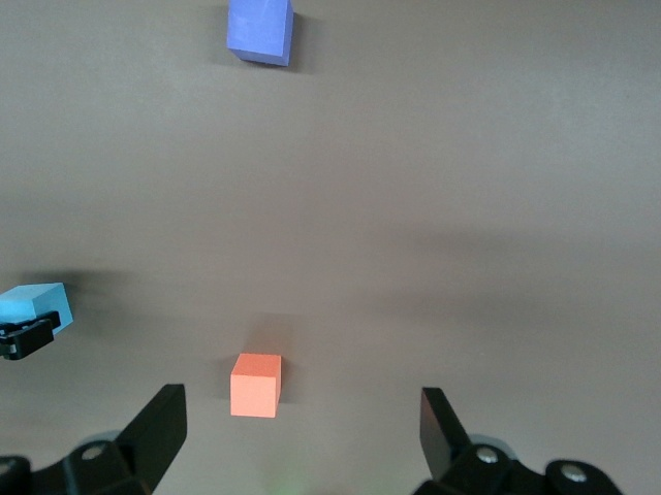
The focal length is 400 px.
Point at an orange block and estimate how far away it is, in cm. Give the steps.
Position in the image: (255, 385)
Edge pixels: (253, 417), (257, 353)
Size in the image = √((257 − 253)² + (417 − 353)²) = 64 px
Real size ≈ 8.6 cm
Depth = focal length × real size / size in the image = 400 × 8.6 / 64 = 53.8 cm
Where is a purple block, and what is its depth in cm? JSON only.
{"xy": [259, 29], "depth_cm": 41.3}
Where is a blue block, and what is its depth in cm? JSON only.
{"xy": [36, 305], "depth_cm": 50.0}
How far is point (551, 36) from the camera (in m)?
0.47
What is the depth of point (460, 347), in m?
0.58
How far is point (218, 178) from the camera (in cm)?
51.3
